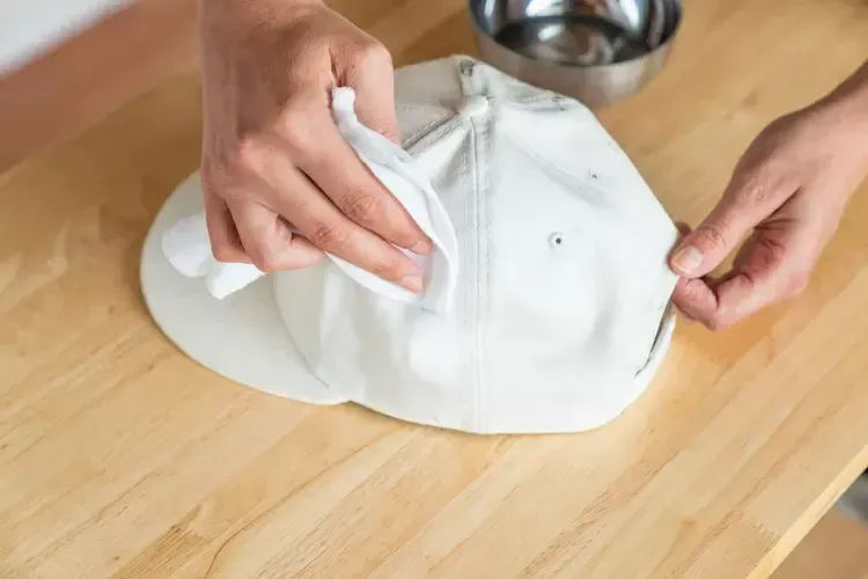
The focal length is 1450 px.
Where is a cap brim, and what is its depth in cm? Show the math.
Location: (226, 321)
Edges: (147, 235), (307, 402)
Span in pixels = sqrt((307 - 147)^2 + (402 - 235)^2) = 231 px
Physical span ≈ 11.4 cm
Depth = focal length * physical span / span in pixels = 1450 * 11.4 / 231 = 71.6 cm
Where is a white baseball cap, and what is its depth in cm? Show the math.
Location: (507, 278)
Edges: (174, 338), (674, 227)
Span in pixels = sqrt((674 - 174)^2 + (338 - 227)^2) = 512 px
Physical span ≈ 23.4 cm
Depth = focal length * physical span / span in pixels = 1450 * 23.4 / 512 = 66.3 cm
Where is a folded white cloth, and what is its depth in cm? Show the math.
Location: (394, 180)
Edges: (164, 251), (444, 210)
Span in pixels = sqrt((444 - 164)^2 + (251 - 210)^2) = 283 px
Physical span ≈ 12.2 cm
Depth = focal length * physical span / span in pixels = 1450 * 12.2 / 283 = 62.5 cm
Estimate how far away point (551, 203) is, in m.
0.64
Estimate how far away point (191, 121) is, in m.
0.81
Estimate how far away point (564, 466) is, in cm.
67.5
